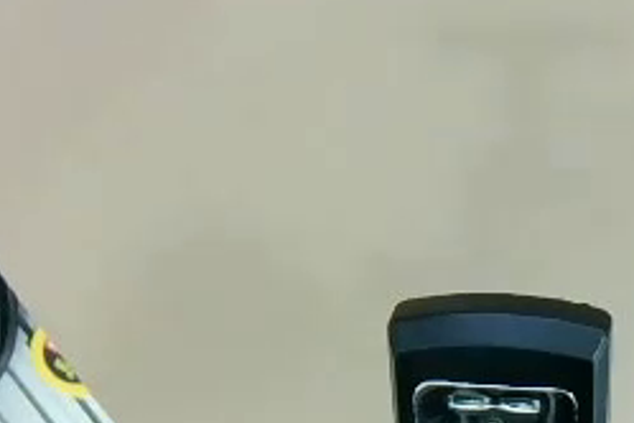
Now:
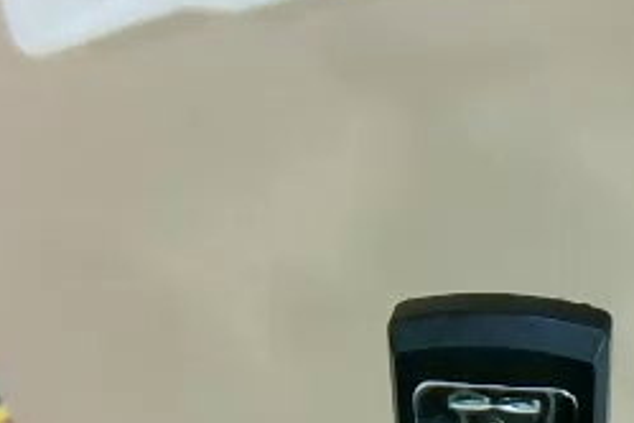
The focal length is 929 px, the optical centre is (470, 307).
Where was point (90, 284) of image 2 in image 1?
[58, 140]
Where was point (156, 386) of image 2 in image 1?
[145, 227]
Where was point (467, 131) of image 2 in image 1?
out of view
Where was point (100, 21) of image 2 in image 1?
out of view
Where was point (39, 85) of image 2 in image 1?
out of view
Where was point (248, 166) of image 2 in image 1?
out of view
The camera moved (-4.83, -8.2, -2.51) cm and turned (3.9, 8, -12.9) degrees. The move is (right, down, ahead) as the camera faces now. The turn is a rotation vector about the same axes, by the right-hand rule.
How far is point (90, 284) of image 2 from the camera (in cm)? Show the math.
In image 1: (58, 140)
Lens distortion: too large to triangulate
Depth by eye ≈ 37.6 cm
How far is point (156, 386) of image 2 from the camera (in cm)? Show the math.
In image 1: (145, 227)
Lens distortion: too large to triangulate
Depth by eye ≈ 39.9 cm
